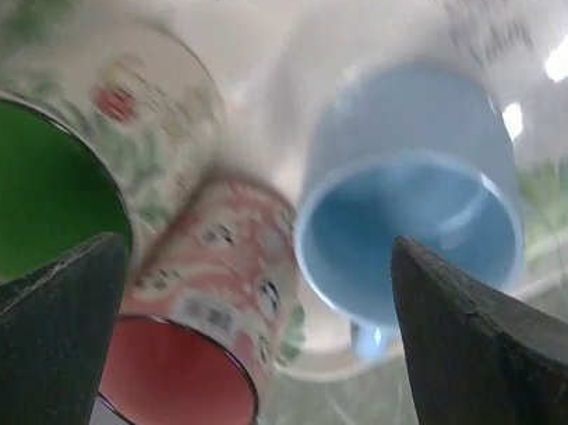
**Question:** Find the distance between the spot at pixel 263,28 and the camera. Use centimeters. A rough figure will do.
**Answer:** 27 centimeters

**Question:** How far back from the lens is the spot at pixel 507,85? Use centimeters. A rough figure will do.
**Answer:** 26 centimeters

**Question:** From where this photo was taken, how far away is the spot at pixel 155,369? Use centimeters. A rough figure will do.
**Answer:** 27 centimeters

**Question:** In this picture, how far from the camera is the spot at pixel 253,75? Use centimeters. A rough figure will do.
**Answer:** 29 centimeters

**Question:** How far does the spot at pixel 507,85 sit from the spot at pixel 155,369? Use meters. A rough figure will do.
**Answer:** 0.22 meters

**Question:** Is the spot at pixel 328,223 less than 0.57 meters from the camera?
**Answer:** Yes

